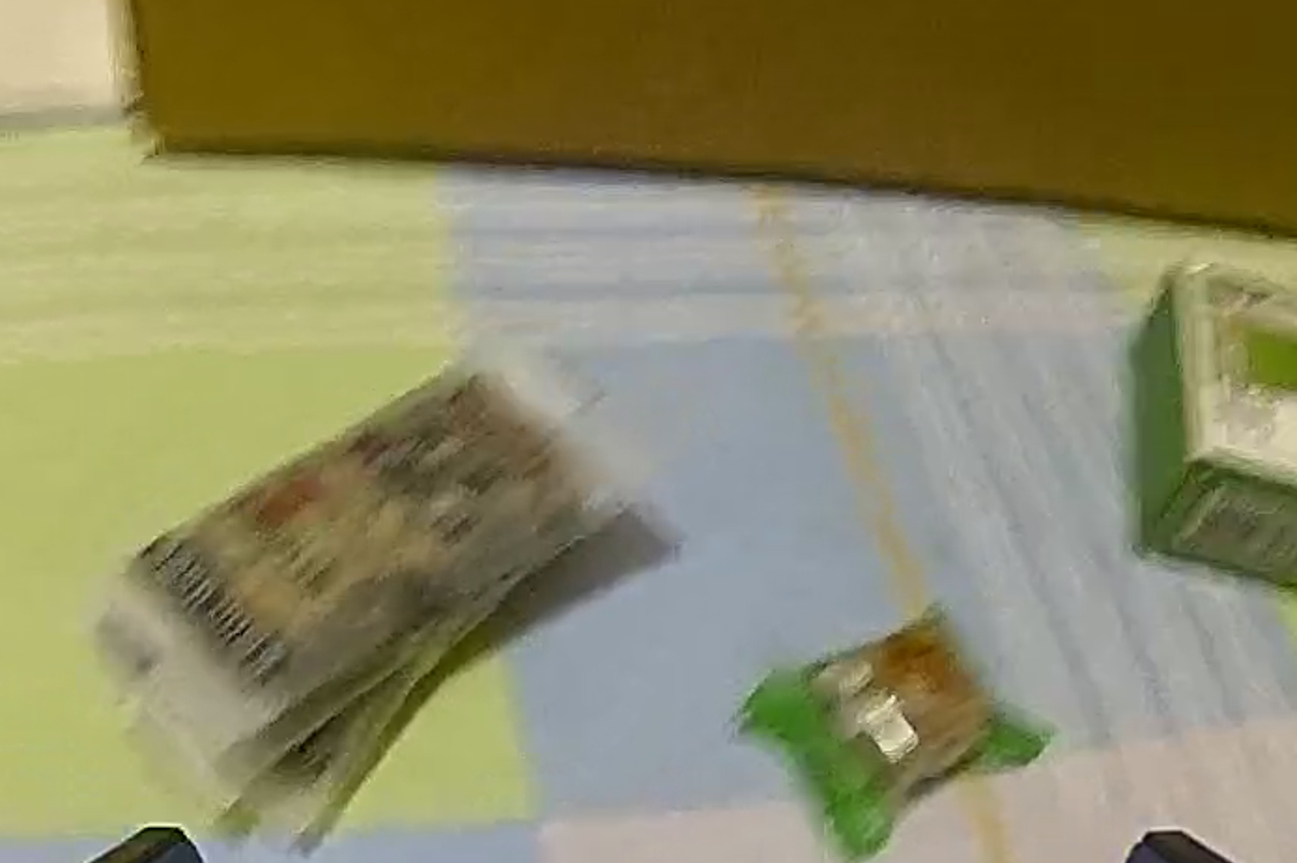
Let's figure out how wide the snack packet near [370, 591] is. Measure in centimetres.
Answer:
4.2 centimetres
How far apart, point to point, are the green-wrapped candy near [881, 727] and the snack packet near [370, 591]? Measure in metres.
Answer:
0.080 metres
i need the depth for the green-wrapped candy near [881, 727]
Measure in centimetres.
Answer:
21.3 centimetres
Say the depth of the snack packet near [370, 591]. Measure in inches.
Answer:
7.8 inches
